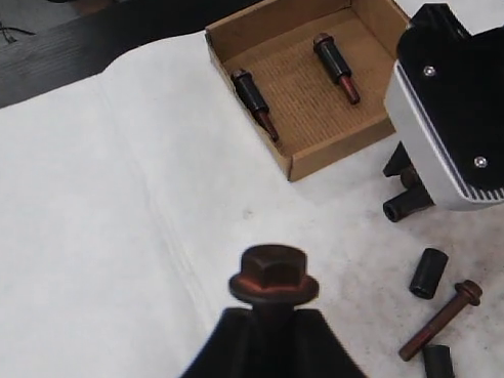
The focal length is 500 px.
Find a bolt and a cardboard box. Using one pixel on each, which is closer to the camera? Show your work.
Bolt: at (469, 293), depth ≈ 36.0 cm
Cardboard box: at (266, 39), depth ≈ 48.1 cm
Compare the depths: 36.0 < 48.1
Answer: bolt
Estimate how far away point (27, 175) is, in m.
0.422
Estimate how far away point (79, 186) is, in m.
0.417
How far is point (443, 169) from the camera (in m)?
0.217
